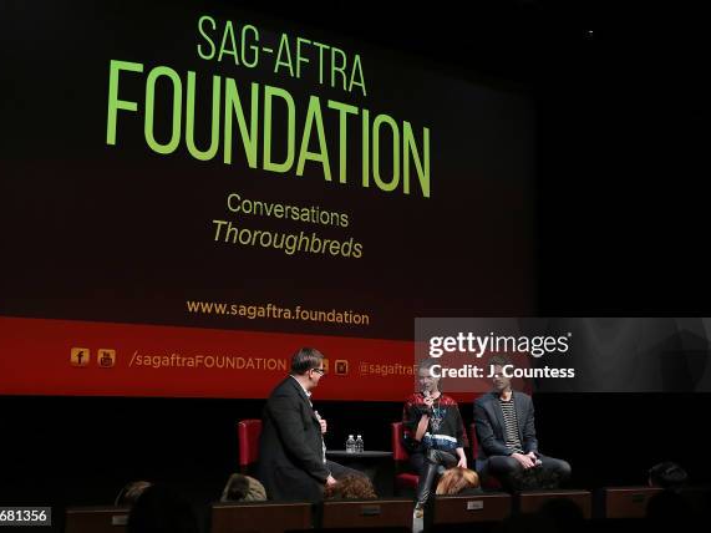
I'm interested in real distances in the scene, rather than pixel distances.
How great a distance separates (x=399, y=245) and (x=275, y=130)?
1259 mm

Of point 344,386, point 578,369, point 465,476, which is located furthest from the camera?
point 578,369

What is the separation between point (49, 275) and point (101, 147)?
2.68 feet

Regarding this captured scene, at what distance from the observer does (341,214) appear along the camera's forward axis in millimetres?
5995

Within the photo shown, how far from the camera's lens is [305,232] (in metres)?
5.82

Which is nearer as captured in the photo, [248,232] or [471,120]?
[248,232]

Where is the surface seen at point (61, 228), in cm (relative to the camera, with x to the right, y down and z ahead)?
(-167, -22, 489)

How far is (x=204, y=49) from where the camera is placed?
5.52 metres

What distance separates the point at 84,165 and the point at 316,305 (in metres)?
1.76

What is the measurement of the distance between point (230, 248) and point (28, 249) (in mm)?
1264

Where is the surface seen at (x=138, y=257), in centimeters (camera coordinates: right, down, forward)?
(-130, -6, 515)

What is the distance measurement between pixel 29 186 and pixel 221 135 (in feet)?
4.14

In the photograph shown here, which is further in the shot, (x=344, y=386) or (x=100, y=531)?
(x=344, y=386)

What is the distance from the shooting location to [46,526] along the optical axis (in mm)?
4751

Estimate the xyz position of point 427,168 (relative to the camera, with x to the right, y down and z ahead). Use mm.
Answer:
(542, -734, 6479)

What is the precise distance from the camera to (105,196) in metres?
5.05

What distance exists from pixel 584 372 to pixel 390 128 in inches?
99.1

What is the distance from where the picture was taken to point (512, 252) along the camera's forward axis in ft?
22.5

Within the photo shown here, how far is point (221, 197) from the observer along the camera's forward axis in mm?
5483

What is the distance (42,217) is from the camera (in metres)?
4.82

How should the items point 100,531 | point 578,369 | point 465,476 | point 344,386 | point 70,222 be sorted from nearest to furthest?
point 100,531 < point 465,476 < point 70,222 < point 344,386 < point 578,369

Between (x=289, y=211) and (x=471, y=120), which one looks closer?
(x=289, y=211)

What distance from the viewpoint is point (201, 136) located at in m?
5.43
